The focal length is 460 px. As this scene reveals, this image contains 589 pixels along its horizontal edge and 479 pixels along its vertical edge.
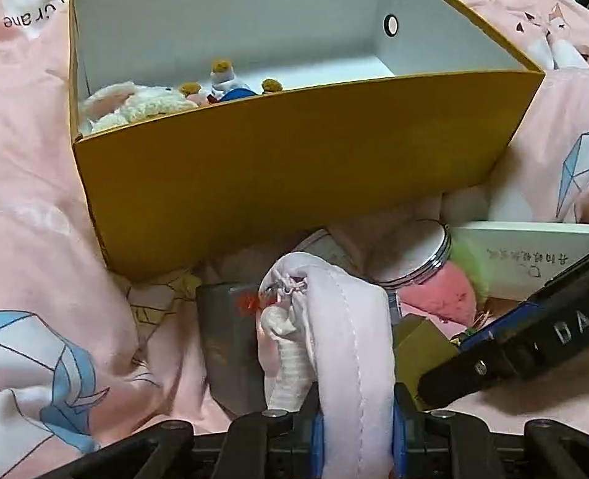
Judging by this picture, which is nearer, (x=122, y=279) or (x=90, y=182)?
(x=90, y=182)

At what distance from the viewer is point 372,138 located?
0.27 metres

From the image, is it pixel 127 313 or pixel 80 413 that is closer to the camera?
pixel 80 413

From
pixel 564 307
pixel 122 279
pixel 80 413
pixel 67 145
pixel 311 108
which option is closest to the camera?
pixel 564 307

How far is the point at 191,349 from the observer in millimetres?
275

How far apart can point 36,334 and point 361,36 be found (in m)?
0.41

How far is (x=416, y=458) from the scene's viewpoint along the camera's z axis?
0.09m

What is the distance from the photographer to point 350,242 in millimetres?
353

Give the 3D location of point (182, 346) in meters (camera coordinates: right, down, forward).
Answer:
(-0.070, 0.064, 0.273)

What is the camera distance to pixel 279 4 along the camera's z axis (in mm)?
390

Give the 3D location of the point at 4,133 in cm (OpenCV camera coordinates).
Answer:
(-20.9, -7.9, 27.6)

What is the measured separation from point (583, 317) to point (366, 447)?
0.284 ft

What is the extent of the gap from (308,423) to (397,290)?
21.7 cm

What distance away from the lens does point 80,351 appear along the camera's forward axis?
0.21 m

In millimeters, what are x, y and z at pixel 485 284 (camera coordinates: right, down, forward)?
(142, 32, 324)

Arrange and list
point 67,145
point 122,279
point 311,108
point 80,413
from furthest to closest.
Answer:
point 67,145
point 122,279
point 311,108
point 80,413

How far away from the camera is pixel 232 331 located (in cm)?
25.5

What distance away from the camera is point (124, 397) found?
22.2cm

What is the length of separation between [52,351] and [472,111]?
28.2 centimetres

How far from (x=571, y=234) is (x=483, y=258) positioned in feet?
0.25

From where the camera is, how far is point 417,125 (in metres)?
0.27

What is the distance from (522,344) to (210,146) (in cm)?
16.6

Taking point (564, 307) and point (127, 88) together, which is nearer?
point (564, 307)
